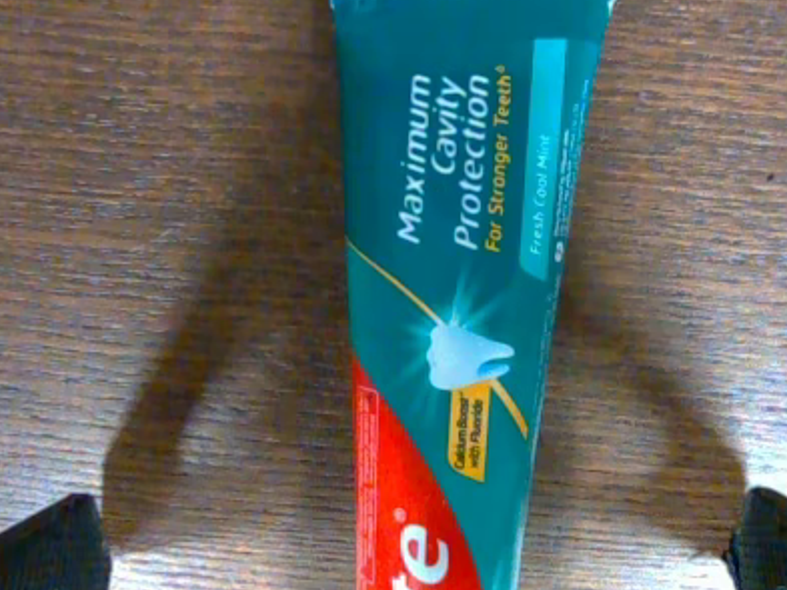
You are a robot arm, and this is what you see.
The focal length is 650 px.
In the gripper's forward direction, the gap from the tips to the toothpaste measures 12 millimetres.
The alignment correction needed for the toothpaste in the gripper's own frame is 6 millimetres to the right and 68 millimetres up.
